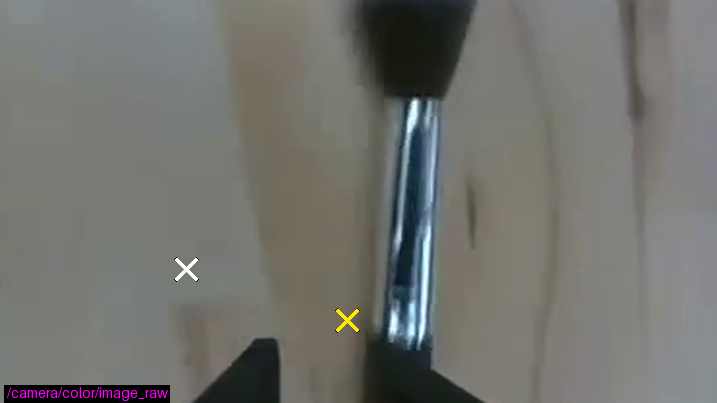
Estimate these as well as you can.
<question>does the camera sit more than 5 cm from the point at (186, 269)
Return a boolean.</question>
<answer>true</answer>
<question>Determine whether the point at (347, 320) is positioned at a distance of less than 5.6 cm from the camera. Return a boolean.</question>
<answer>false</answer>
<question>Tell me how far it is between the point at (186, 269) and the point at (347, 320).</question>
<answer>approximately 3.5 cm</answer>
